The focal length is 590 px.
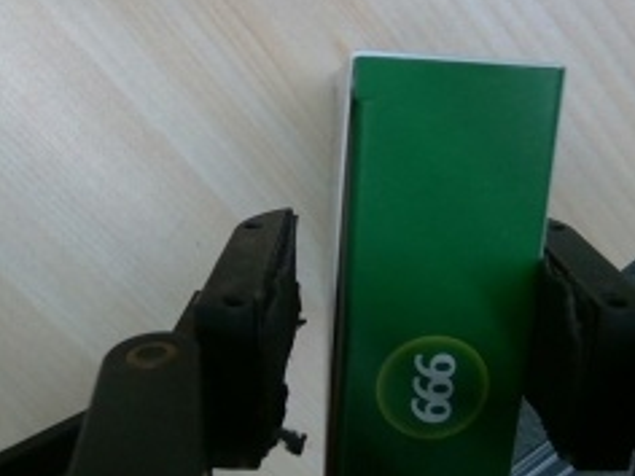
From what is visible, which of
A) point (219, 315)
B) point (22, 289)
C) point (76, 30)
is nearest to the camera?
point (219, 315)

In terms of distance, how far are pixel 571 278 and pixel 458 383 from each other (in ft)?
0.074

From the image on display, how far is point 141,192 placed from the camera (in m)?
0.217

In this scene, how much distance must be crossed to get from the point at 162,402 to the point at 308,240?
0.536 feet

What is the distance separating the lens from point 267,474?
25.1 centimetres

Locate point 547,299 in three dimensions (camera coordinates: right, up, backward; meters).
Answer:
(0.033, -0.009, -0.082)

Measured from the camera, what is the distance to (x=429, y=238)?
80 mm

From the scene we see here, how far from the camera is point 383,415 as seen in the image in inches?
3.45

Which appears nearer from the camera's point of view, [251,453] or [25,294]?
[251,453]

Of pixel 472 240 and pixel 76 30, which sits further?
pixel 76 30

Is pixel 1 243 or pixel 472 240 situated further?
pixel 1 243

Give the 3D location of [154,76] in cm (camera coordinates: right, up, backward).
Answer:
(-5.7, 5.7, -20.7)

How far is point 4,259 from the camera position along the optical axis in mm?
221

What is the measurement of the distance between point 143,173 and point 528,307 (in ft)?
0.541

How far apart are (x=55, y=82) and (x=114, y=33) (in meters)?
0.027

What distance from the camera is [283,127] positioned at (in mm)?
214

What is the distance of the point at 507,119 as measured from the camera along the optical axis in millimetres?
76

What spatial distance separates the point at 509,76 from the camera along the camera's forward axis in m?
0.074

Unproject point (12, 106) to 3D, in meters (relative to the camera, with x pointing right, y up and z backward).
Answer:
(-0.106, 0.046, -0.207)

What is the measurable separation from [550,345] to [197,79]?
164mm

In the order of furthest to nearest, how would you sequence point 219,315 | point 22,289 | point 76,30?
point 22,289 > point 76,30 > point 219,315

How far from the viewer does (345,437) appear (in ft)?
0.292

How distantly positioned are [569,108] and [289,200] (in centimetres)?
11.3
